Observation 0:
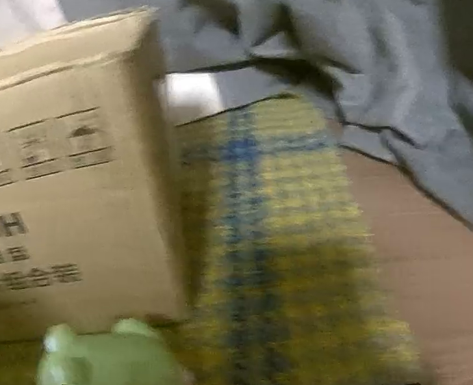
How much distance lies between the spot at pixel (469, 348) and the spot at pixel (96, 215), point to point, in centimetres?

21.3 centimeters

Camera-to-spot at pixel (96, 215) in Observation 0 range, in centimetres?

16.4 centimeters

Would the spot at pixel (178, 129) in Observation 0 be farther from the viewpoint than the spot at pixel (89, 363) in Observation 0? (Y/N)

Y

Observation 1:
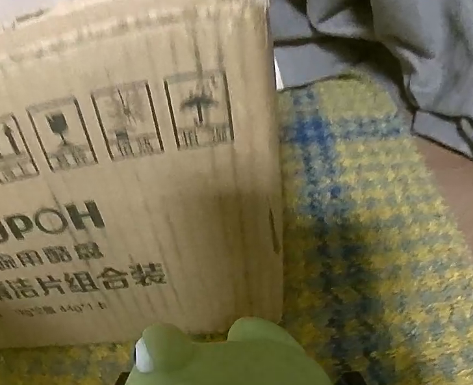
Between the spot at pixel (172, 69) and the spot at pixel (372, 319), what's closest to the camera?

The spot at pixel (172, 69)

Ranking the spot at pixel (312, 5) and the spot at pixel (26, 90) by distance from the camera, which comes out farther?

The spot at pixel (312, 5)

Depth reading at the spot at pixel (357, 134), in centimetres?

33.7 centimeters

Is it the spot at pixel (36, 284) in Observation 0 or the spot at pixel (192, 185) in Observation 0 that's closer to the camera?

The spot at pixel (36, 284) in Observation 0

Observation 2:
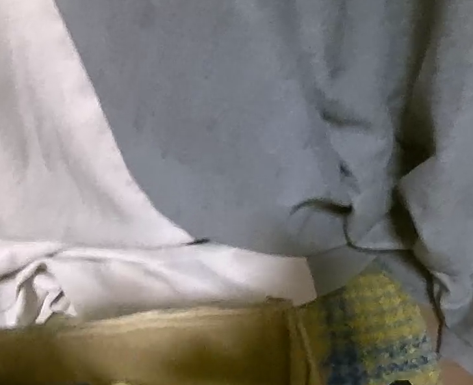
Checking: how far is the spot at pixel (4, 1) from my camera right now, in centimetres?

26.8 centimeters

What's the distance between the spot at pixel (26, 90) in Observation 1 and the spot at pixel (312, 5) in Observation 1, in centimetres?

31.9 centimeters

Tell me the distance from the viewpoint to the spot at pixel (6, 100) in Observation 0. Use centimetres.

12.9 centimeters

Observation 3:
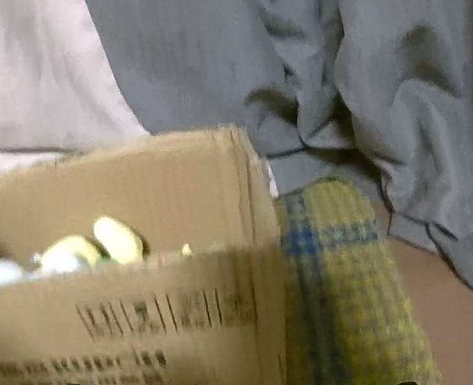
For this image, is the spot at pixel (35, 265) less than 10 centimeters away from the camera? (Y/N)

N

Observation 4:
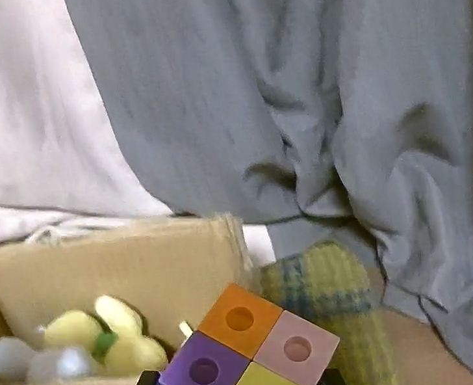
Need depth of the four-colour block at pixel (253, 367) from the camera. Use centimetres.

10.4 centimeters

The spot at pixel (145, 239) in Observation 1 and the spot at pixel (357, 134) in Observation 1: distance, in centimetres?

24.7 centimeters

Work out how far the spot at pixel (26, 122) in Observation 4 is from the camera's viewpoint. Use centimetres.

37.4 centimeters

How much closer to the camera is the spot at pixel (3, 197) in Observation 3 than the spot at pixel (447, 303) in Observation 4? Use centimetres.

5.7 centimeters

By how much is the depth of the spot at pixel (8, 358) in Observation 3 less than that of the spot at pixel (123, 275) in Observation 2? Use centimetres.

21.3 centimeters

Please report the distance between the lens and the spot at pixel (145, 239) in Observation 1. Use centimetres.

14.5 centimeters

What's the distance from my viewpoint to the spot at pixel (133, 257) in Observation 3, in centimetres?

30.7 centimeters

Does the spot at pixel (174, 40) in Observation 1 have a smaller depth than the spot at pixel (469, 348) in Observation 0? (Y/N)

Y

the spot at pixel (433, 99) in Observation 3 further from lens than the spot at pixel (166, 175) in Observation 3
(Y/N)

Y

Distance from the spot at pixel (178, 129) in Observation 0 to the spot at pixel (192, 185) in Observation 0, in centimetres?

11.5 centimeters

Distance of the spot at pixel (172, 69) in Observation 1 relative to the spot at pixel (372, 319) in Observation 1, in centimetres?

15.6 centimeters

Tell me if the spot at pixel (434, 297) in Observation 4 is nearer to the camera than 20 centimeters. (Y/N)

N

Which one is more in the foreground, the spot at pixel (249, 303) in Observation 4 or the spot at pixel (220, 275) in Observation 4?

The spot at pixel (249, 303) in Observation 4

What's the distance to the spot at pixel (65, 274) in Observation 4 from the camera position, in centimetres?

30.3 centimeters

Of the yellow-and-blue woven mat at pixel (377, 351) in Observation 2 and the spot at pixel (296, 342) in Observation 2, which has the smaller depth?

The spot at pixel (296, 342) in Observation 2

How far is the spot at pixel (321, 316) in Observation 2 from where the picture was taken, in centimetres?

38.3 centimeters

